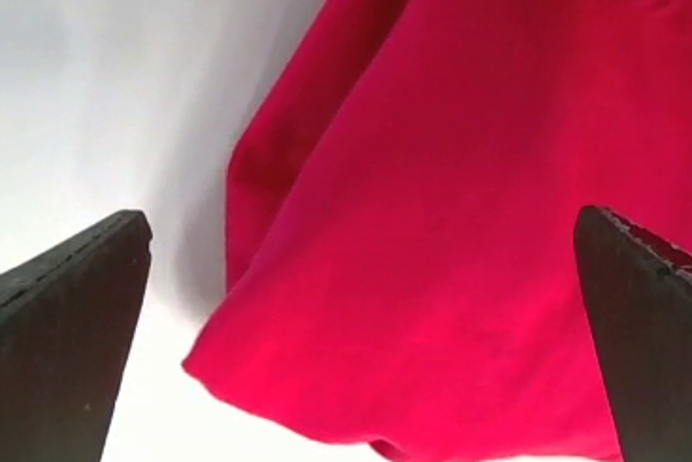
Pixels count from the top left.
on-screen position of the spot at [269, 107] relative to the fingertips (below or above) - Above.
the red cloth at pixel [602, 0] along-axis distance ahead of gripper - 4 centimetres.
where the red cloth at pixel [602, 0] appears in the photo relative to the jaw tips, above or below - Above.
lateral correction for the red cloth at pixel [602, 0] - Right.
